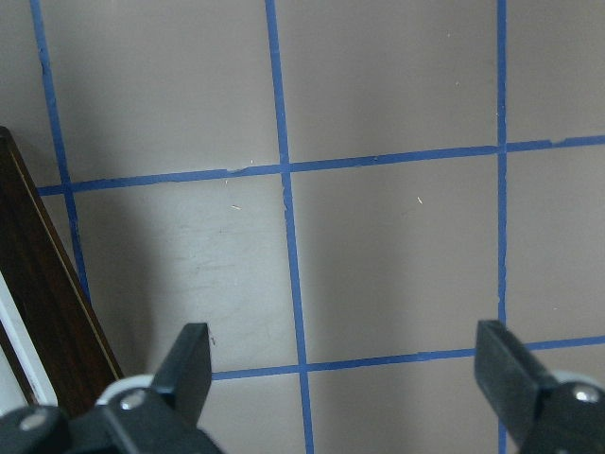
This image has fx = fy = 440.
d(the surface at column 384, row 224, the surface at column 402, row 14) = 22.0 centimeters.
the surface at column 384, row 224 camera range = 49.5 centimeters.
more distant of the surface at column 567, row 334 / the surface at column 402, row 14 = The surface at column 567, row 334.
